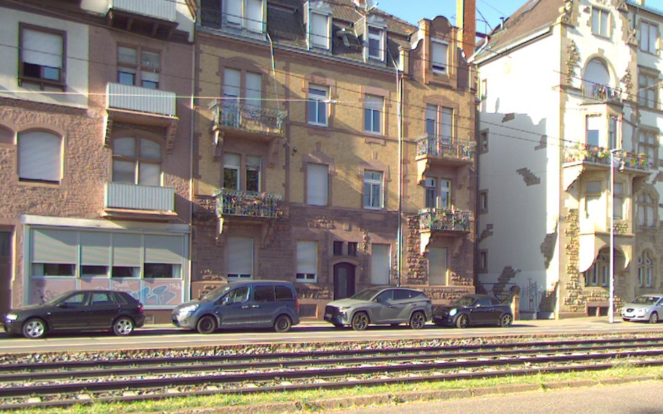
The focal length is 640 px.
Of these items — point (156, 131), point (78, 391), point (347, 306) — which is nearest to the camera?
point (78, 391)

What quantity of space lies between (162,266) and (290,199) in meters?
6.15

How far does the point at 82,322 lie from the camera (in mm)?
19603

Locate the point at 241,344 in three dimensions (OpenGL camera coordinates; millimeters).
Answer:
(-2111, -3099, -14794)

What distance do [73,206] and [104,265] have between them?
2.36 m

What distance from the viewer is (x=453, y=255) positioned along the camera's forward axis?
105 ft

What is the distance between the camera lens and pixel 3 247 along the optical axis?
23.2 meters

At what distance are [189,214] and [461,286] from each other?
1413 cm

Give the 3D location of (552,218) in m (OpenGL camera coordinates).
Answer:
(12.52, -0.62, -35.77)

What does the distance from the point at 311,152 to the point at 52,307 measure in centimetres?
1351

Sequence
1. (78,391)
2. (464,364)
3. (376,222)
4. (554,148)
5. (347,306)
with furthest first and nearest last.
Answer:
(554,148) → (376,222) → (347,306) → (464,364) → (78,391)

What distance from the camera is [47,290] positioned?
23.6 metres

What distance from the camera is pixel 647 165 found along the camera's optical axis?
4023cm

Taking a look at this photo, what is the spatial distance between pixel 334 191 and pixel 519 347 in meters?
15.1

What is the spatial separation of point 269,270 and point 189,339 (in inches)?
437

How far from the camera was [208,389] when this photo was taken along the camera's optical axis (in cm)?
863

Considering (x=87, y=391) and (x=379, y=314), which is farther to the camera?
(x=379, y=314)

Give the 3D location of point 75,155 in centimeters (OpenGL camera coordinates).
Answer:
(-951, 180, -2458)

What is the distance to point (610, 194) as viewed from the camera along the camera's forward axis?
121 feet

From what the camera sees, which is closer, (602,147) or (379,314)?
(379,314)

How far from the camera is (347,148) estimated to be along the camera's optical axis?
98.7ft

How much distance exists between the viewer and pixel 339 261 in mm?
29599

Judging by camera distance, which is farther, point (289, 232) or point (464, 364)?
point (289, 232)
